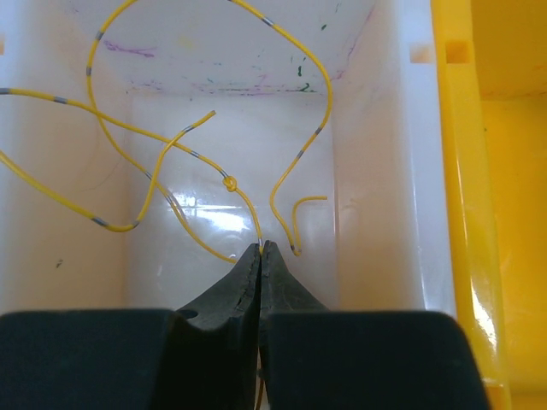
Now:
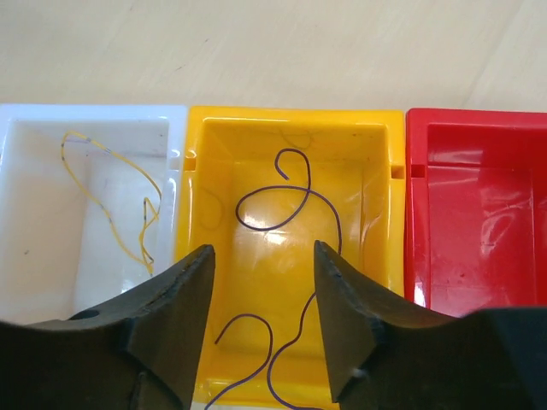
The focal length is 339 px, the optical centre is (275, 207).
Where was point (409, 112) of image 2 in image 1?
out of view
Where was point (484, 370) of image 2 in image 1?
on the gripper
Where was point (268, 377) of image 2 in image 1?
out of view
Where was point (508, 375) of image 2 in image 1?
on the gripper
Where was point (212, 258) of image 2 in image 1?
on the gripper
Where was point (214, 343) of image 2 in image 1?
hidden
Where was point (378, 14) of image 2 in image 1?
out of view
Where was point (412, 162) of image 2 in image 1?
out of view
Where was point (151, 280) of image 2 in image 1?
on the gripper
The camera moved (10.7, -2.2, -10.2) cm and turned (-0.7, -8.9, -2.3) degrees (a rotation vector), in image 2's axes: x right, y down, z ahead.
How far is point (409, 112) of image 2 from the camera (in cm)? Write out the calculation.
Same point in image 1: out of view, so can't triangulate
Estimated depth ≈ 18.3 cm
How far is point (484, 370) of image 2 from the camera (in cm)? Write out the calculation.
Same point in image 1: it moves with the camera, so can't triangulate
Estimated depth ≈ 3.4 cm
